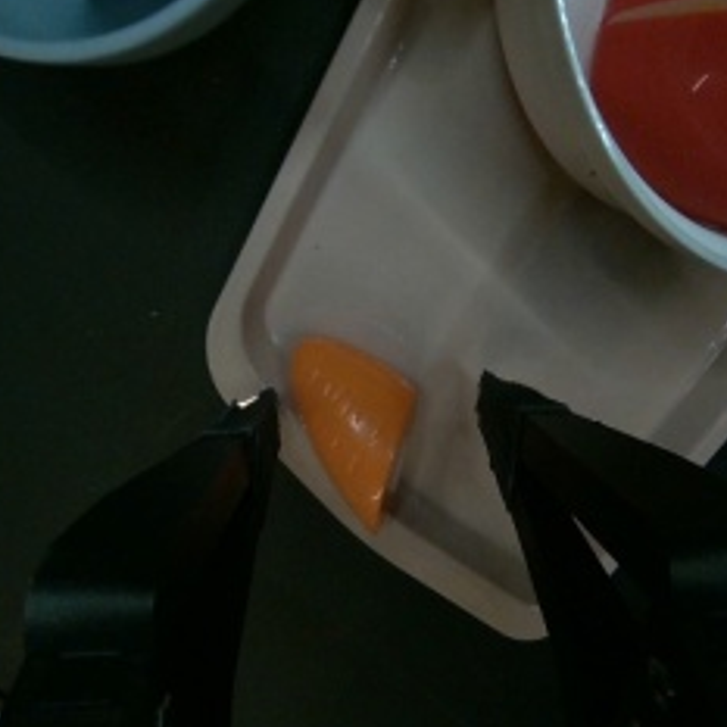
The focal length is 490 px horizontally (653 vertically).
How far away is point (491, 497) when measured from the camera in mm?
180

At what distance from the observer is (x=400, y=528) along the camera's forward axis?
6.91 inches

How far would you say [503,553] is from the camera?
0.187 meters

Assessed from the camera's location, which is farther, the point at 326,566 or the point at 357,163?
the point at 326,566

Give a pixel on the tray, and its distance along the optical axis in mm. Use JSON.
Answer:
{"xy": [425, 138], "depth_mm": 148}

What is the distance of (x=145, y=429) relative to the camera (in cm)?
17.7

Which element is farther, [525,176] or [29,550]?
[29,550]

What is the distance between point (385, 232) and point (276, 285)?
3.8 cm

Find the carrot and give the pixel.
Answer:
[354,422]

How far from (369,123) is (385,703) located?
0.174 meters

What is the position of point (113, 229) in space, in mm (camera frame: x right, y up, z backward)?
(-83, 33, -160)

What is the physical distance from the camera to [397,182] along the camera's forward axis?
0.497ft

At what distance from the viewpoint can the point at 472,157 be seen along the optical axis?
149 millimetres

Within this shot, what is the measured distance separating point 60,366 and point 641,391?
20.2 cm

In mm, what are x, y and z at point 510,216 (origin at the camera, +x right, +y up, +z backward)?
(46, 35, -154)

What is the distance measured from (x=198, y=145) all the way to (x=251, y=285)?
0.038 metres

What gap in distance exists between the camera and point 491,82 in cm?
14.4

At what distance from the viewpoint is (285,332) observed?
16.4 cm
